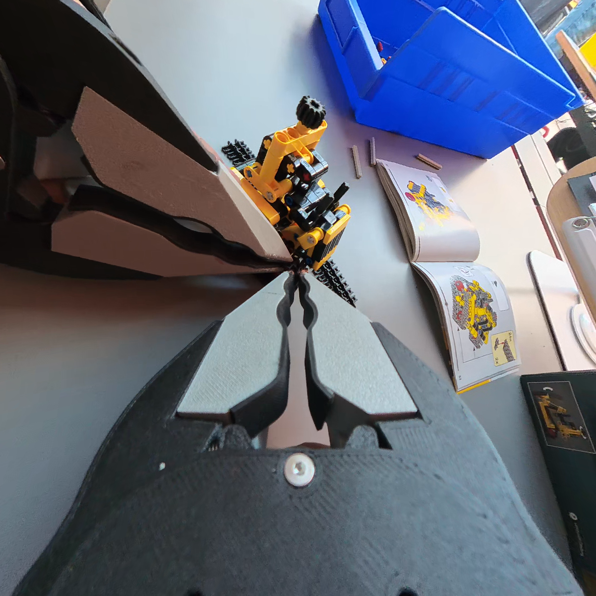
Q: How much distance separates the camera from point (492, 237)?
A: approximately 31.9 centimetres
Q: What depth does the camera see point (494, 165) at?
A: approximately 39.8 centimetres
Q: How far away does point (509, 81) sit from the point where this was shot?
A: approximately 25.8 centimetres
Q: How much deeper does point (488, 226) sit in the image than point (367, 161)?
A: approximately 6.2 centimetres
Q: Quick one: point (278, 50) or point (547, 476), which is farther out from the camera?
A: point (278, 50)
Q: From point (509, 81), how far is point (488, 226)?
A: approximately 14.9 centimetres
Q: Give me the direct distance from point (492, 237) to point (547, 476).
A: approximately 25.6 centimetres
